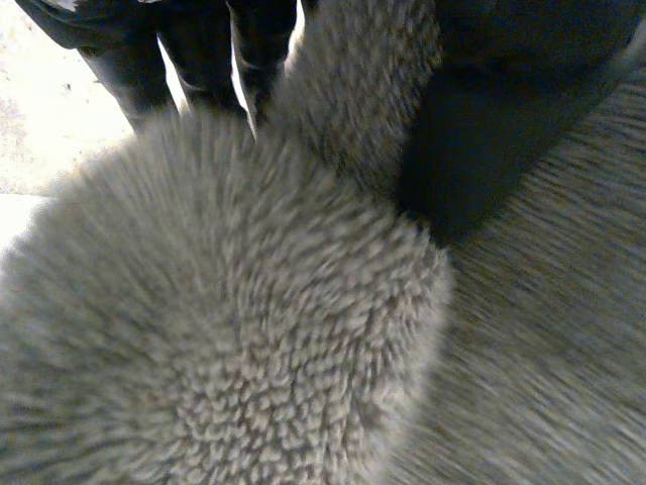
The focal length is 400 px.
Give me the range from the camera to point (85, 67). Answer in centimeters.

54.4 centimeters.

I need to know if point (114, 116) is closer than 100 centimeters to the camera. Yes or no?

Yes.

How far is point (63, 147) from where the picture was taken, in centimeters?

Somewhere near 55.1 centimeters.

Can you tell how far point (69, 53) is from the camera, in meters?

Estimated at 0.527 meters.

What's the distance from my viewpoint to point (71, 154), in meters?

I'd estimate 0.560 meters.

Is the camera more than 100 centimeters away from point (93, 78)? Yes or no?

No.

